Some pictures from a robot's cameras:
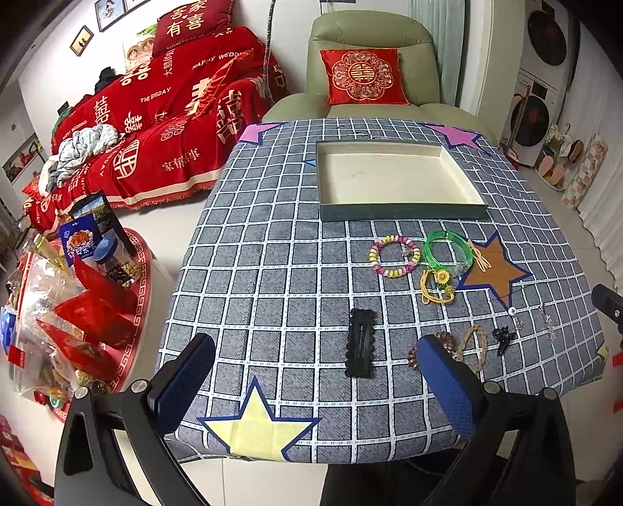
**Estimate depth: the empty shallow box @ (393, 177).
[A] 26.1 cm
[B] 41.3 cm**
[B]

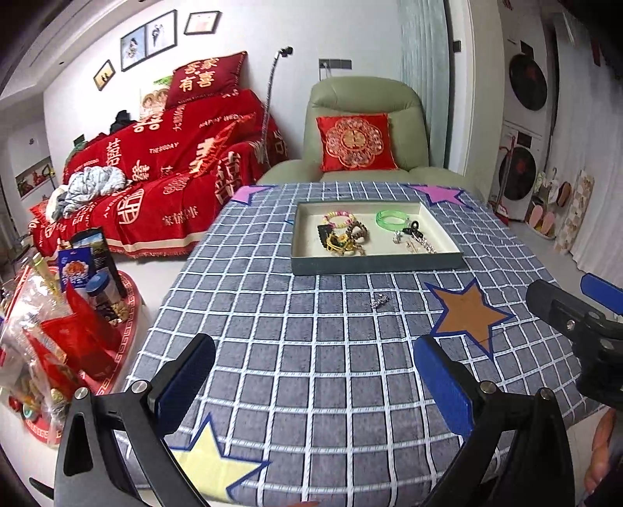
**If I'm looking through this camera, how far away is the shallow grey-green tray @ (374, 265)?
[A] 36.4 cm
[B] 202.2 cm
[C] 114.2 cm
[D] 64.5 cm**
[A]

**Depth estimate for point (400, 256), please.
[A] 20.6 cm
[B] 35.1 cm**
[B]

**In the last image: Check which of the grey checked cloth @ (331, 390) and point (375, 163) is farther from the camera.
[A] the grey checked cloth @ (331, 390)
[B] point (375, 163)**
[B]

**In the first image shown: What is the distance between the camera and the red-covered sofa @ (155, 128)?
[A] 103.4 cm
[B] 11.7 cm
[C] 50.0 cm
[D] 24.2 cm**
[A]

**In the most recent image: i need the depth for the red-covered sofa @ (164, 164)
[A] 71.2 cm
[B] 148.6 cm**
[B]

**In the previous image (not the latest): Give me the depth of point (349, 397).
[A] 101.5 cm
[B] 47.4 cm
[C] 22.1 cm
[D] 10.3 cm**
[C]

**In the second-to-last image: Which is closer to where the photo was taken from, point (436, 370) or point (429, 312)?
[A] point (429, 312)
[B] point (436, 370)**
[B]

